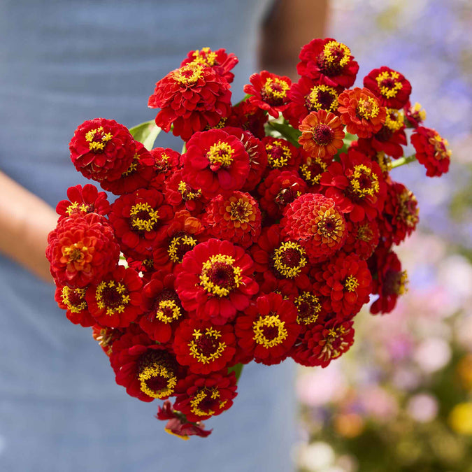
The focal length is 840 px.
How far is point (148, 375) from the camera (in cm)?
52.3
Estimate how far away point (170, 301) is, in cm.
51.3
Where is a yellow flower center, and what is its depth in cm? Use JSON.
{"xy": [269, 331], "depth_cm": 51.3}
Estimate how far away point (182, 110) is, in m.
0.540
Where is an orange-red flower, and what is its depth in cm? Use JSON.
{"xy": [82, 249], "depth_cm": 49.0}
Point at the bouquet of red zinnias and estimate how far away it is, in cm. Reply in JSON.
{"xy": [239, 223], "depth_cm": 51.2}
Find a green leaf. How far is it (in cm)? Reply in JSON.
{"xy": [287, 132], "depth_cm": 59.6}
